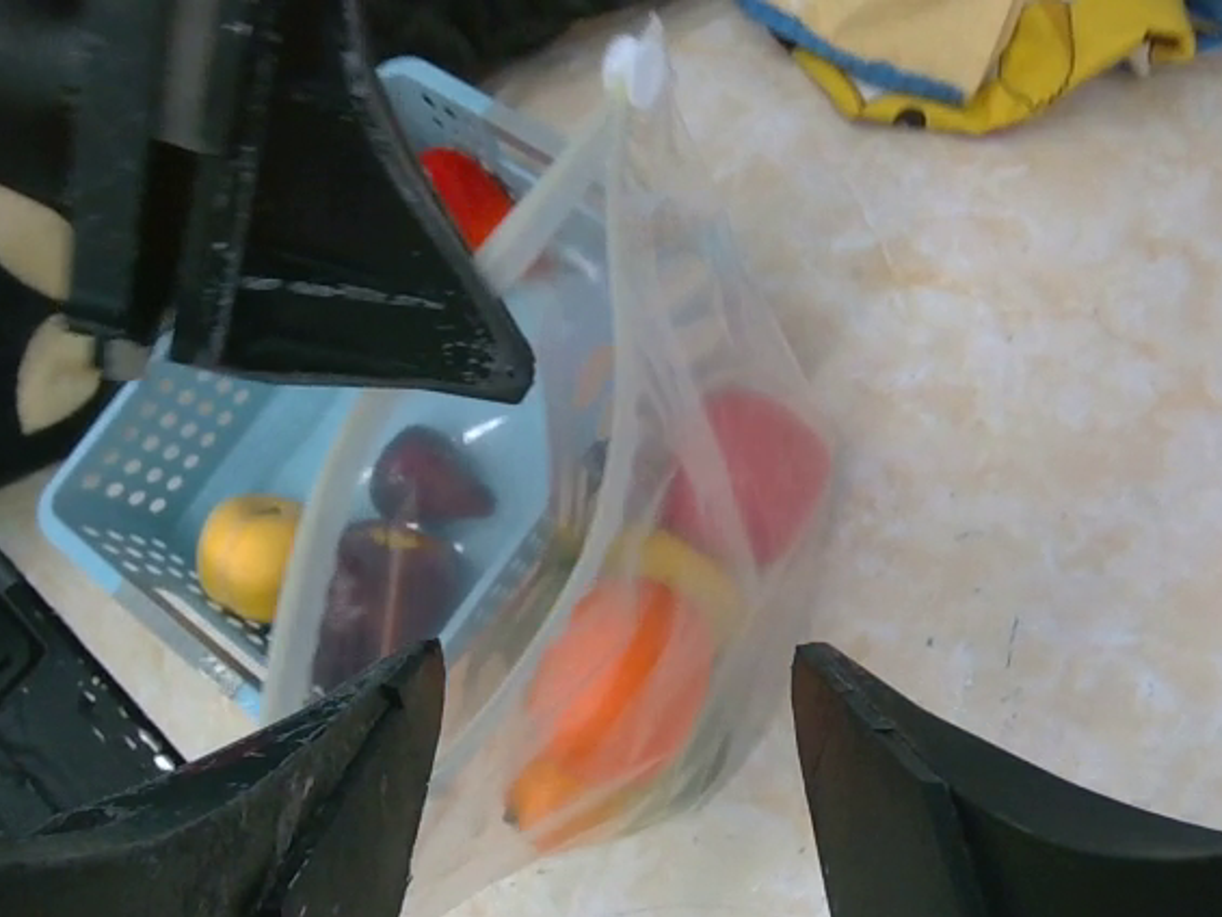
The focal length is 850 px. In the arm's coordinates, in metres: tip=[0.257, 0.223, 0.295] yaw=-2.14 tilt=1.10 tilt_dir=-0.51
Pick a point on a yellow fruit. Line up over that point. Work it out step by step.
Yellow fruit: at (247, 530)
Going straight down, the gripper lands at: (692, 690)
Offset right in the image ≈ -0.211 m
Offset up in the image ≈ 0.074 m
Image right, in the arm's axes = (cos(yaw), sin(yaw)) = (cos(-2.14), sin(-2.14)) = (-0.539, -0.842)
Image up, in the arm's axes = (-sin(yaw), cos(yaw)) = (0.842, -0.539)
Move = offset right · image right + offset up · image up = -0.211 · (-0.539, -0.842) + 0.074 · (0.842, -0.539) = (0.176, 0.138) m
Target = tip + move = (0.257, 0.223) + (0.176, 0.138) = (0.433, 0.361) m
Distance to move = √(0.176² + 0.138²) = 0.224 m
Already lined up (within 0.02 m)? 0.224 ≥ 0.02, so no
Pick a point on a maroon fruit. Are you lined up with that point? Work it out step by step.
Maroon fruit: at (427, 481)
Going straight down, the gripper lands at: (692, 690)
Offset right in the image ≈ -0.134 m
Offset up in the image ≈ 0.106 m
Image right, in the arm's axes = (cos(yaw), sin(yaw)) = (cos(-2.14), sin(-2.14)) = (-0.539, -0.842)
Image up, in the arm's axes = (-sin(yaw), cos(yaw)) = (0.842, -0.539)
Move = offset right · image right + offset up · image up = -0.134 · (-0.539, -0.842) + 0.106 · (0.842, -0.539) = (0.161, 0.056) m
Target = tip + move = (0.257, 0.223) + (0.161, 0.056) = (0.418, 0.279) m
Distance to move = √(0.161² + 0.056²) = 0.170 m
Lined up (within 0.02 m)? 0.170 ≥ 0.02, so no
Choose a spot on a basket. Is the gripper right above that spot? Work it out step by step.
Basket: at (191, 437)
Going straight down, the gripper lands at: (692, 690)
Offset right in the image ≈ -0.264 m
Offset up in the image ≈ 0.132 m
Image right, in the arm's axes = (cos(yaw), sin(yaw)) = (cos(-2.14), sin(-2.14)) = (-0.539, -0.842)
Image up, in the arm's axes = (-sin(yaw), cos(yaw)) = (0.842, -0.539)
Move = offset right · image right + offset up · image up = -0.264 · (-0.539, -0.842) + 0.132 · (0.842, -0.539) = (0.253, 0.151) m
Target = tip + move = (0.257, 0.223) + (0.253, 0.151) = (0.510, 0.374) m
Distance to move = √(0.253² + 0.151²) = 0.295 m
Lined up (within 0.02 m)? 0.295 ≥ 0.02, so no
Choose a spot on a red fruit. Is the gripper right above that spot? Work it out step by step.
Red fruit: at (474, 195)
Going straight down, the gripper lands at: (692, 690)
Offset right in the image ≈ -0.108 m
Offset up in the image ≈ 0.253 m
Image right, in the arm's axes = (cos(yaw), sin(yaw)) = (cos(-2.14), sin(-2.14)) = (-0.539, -0.842)
Image up, in the arm's axes = (-sin(yaw), cos(yaw)) = (0.842, -0.539)
Move = offset right · image right + offset up · image up = -0.108 · (-0.539, -0.842) + 0.253 · (0.842, -0.539) = (0.271, -0.045) m
Target = tip + move = (0.257, 0.223) + (0.271, -0.045) = (0.528, 0.178) m
Distance to move = √(0.271² + (-0.045)²) = 0.275 m
Lined up (within 0.02 m)? 0.275 ≥ 0.02, so no
